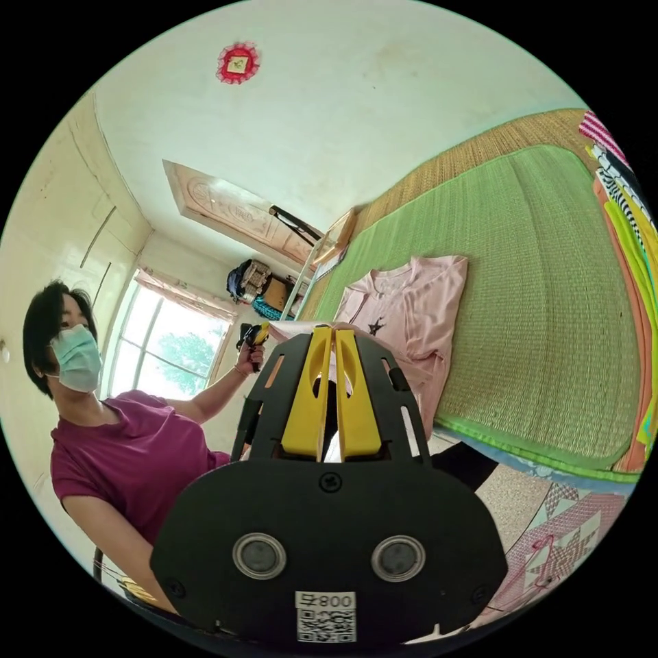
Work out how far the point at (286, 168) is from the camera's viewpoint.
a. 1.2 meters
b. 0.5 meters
a. 1.2 meters
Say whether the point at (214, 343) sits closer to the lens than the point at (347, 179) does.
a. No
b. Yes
a. No
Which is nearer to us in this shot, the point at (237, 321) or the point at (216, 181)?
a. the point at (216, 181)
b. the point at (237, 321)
a. the point at (216, 181)
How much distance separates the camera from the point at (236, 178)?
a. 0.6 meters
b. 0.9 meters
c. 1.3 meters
c. 1.3 meters
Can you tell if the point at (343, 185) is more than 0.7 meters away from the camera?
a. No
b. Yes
b. Yes
